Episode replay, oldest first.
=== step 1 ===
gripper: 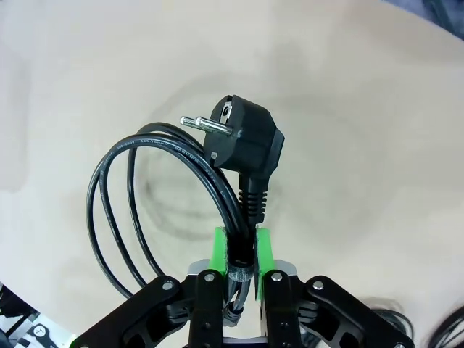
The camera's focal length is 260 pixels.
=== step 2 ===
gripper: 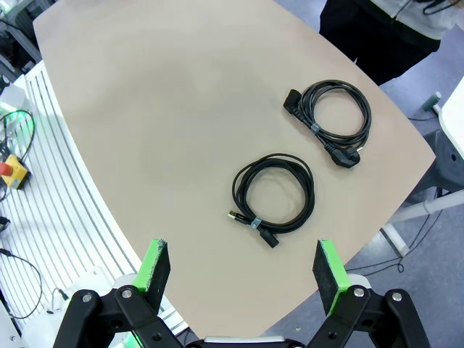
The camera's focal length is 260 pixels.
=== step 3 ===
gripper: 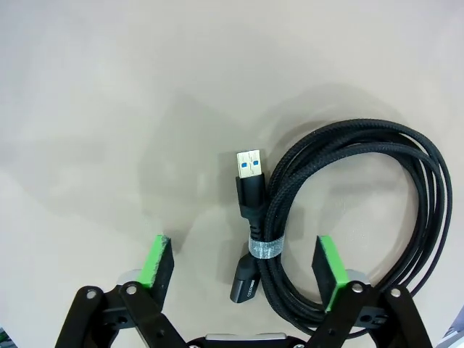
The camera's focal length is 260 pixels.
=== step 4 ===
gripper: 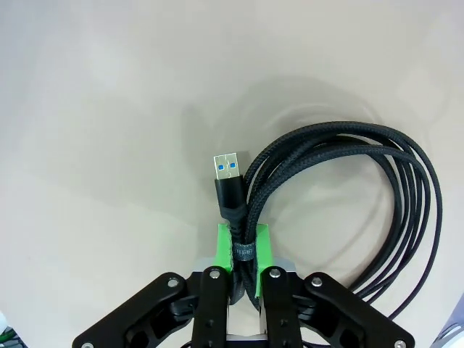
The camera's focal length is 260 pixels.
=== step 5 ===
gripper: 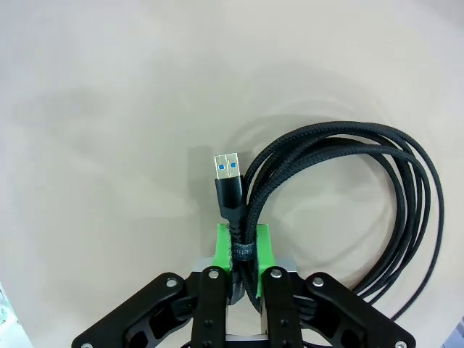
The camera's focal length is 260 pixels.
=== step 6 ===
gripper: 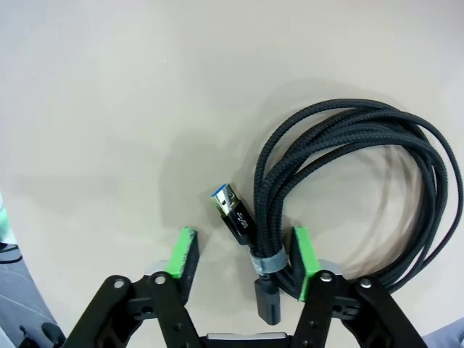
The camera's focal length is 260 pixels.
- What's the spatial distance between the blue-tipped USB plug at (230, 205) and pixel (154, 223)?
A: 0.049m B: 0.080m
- A
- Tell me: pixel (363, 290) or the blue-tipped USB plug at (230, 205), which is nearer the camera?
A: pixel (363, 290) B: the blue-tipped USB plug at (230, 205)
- A
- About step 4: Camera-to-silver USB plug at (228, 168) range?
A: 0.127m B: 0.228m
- A
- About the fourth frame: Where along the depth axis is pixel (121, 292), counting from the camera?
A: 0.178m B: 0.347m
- A
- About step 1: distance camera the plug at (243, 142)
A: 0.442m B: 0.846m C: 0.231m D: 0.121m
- D
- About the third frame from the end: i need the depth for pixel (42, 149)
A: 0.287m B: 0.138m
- B
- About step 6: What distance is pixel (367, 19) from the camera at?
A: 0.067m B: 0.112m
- B
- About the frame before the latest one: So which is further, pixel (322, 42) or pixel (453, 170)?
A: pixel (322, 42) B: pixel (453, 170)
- B
